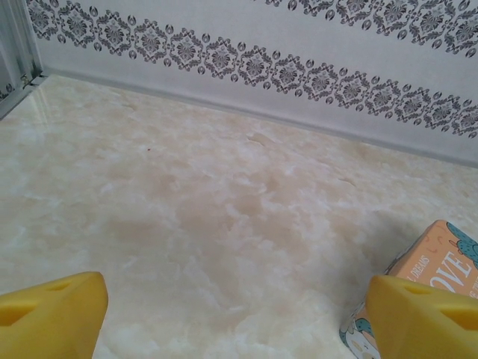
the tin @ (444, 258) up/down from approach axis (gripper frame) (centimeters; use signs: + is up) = -13
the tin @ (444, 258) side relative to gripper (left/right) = right
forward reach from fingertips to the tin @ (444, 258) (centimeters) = 16
